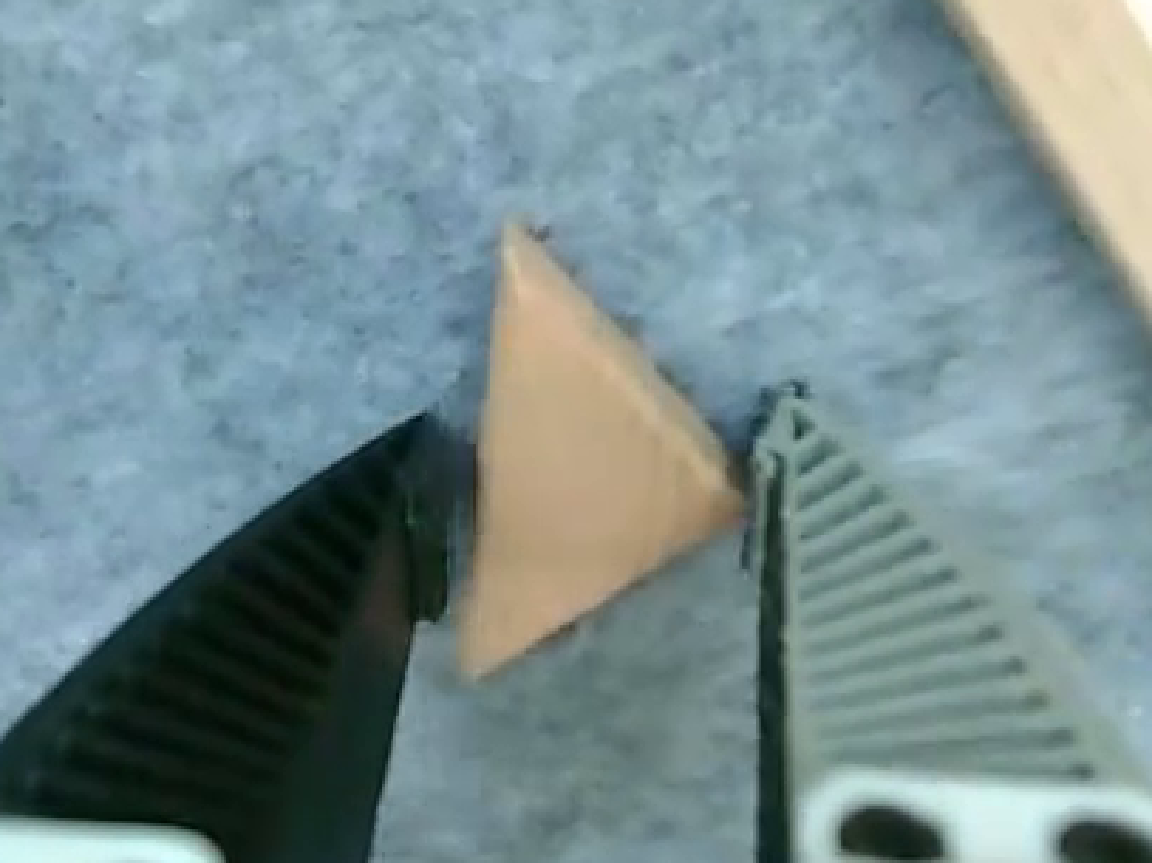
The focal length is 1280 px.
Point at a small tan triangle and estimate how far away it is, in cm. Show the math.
Pixel: (576, 462)
Edges: (476, 448), (734, 478)
Size in pixels = sqrt((734 - 476)**2 + (478 - 448)**2) = 260 px
Real size ~ 2.3 cm
Depth = focal length * real size / size in pixels = 1280 * 2.3 / 260 = 11.3 cm
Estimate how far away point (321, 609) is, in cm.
10.0
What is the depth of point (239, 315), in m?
0.112
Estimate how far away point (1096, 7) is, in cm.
9.2
